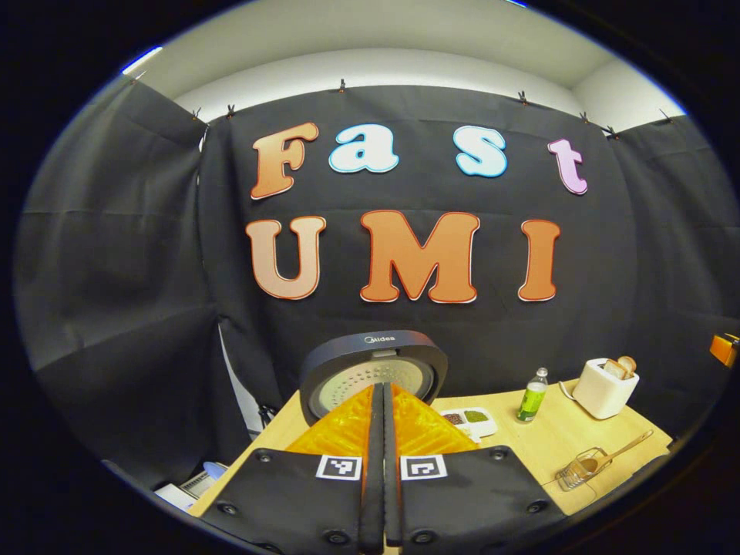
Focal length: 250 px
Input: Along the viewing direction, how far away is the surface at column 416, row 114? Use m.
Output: 0.700 m
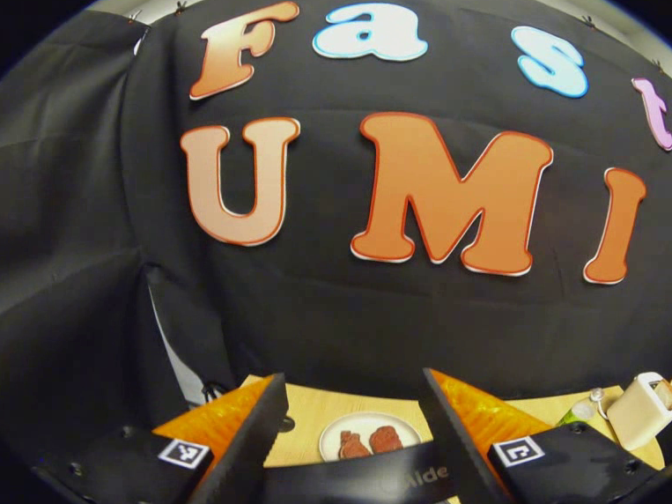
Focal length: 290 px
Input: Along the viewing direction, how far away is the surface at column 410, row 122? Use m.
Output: 0.444 m
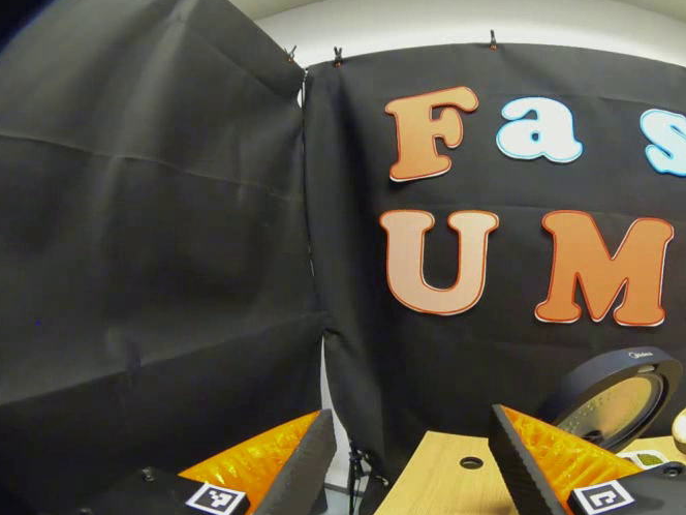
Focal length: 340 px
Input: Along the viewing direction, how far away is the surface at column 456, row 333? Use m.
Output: 0.844 m
